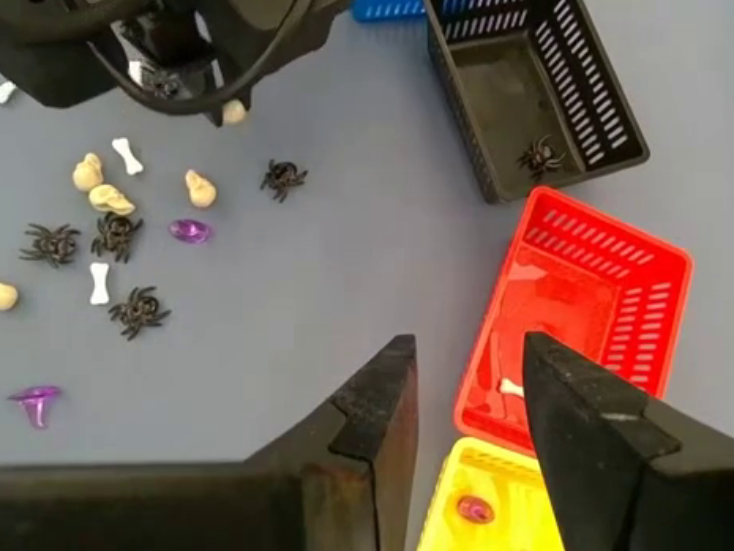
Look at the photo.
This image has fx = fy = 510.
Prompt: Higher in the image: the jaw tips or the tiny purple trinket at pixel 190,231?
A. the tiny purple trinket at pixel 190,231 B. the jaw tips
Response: A.

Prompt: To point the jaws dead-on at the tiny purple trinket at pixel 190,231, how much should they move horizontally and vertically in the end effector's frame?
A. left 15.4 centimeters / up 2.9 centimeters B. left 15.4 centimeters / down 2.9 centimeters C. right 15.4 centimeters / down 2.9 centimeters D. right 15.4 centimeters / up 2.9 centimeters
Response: B.

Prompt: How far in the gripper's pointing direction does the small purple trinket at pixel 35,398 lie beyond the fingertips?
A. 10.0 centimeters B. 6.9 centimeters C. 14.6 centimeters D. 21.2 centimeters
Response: C.

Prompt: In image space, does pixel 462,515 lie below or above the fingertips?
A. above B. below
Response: B.

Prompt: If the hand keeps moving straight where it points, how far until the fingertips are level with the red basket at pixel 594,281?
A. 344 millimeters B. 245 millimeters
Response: B.

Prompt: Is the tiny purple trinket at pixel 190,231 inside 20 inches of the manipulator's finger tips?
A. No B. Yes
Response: B.

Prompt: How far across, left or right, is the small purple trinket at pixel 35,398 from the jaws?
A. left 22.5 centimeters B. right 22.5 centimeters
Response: A.

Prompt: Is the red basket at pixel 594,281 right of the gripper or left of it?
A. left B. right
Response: B.

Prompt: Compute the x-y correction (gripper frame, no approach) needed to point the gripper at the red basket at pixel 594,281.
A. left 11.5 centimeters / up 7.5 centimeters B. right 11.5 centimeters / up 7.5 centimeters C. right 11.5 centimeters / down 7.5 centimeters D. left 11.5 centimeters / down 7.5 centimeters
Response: C.

